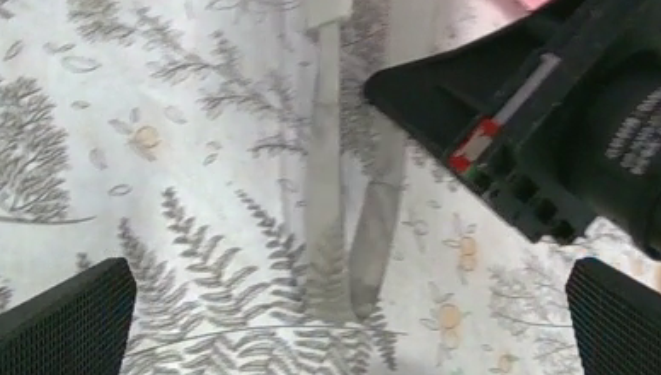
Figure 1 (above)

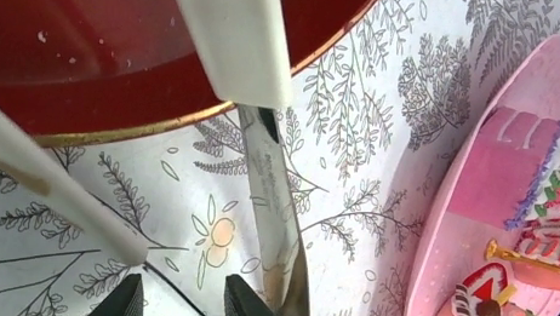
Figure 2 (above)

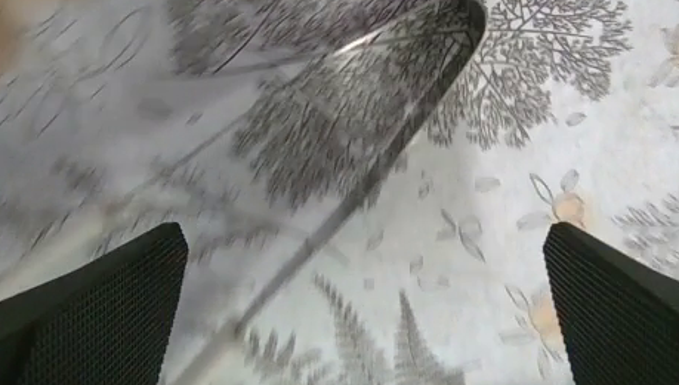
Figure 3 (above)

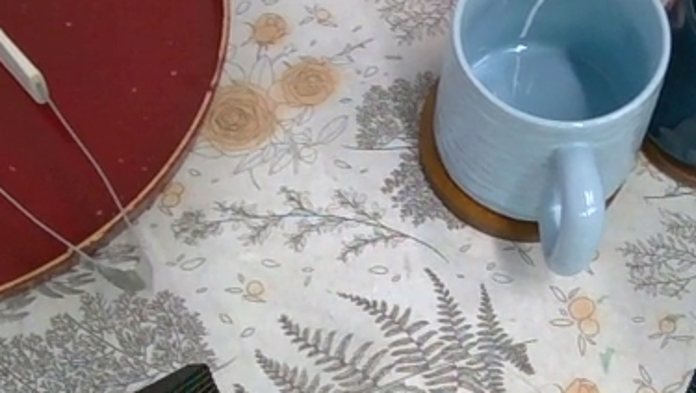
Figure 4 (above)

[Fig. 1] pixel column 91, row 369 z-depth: 5 inches
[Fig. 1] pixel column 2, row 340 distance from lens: 4 inches
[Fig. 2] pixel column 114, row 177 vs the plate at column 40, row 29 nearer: The plate at column 40, row 29
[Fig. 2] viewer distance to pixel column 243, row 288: 5 inches
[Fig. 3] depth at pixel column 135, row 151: 7 inches
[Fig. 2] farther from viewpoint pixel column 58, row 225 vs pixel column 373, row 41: Pixel column 373, row 41
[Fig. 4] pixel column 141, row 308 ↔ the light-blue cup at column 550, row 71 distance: 9 inches
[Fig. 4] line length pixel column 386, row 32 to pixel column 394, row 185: 4 inches
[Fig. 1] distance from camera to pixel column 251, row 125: 11 inches
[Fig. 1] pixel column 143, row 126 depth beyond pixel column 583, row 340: 4 inches
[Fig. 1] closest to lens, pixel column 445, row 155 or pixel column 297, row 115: Pixel column 445, row 155
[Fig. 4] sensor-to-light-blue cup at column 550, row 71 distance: 16 inches
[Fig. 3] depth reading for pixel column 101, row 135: 7 inches
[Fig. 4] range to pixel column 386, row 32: 17 inches
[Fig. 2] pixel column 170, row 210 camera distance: 6 inches
